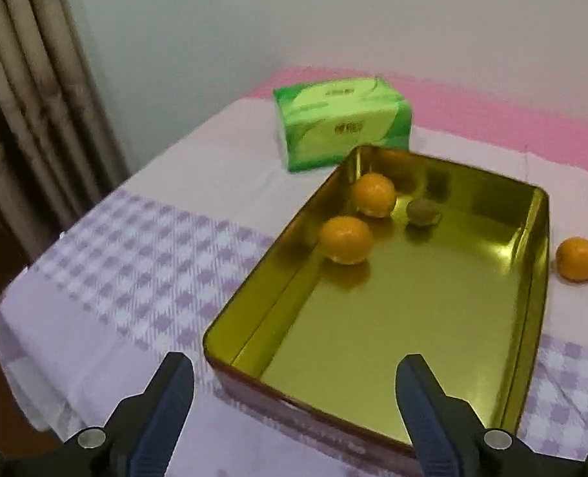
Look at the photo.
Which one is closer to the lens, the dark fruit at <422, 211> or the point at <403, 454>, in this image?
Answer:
The point at <403, 454>.
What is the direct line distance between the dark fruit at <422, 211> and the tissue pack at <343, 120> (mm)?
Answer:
Roughly 126 millimetres.
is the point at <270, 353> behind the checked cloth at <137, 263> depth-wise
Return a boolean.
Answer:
False
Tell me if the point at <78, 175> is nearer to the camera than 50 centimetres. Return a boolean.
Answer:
False
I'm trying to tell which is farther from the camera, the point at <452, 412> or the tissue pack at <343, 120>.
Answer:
The tissue pack at <343, 120>.
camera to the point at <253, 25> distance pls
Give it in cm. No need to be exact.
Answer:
Roughly 64 centimetres.
